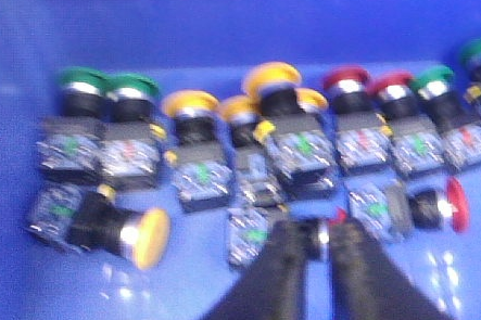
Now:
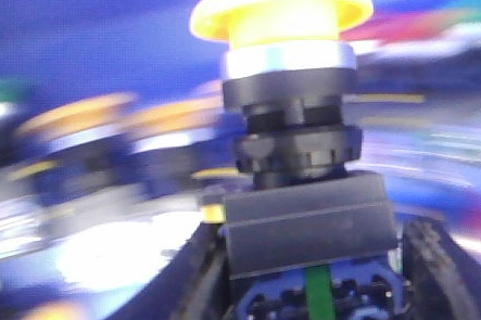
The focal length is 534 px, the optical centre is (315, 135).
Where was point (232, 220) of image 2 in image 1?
moved
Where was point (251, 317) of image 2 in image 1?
moved
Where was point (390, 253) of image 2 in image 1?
moved
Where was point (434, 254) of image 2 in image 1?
on the gripper
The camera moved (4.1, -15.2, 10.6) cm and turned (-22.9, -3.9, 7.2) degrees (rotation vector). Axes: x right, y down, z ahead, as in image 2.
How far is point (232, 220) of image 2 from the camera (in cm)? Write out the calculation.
Match in image 1: it moved, so can't triangulate
Depth ~ 9.9 cm
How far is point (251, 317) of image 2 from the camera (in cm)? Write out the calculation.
Match in image 1: it moved, so can't triangulate
Depth ~ 10.1 cm
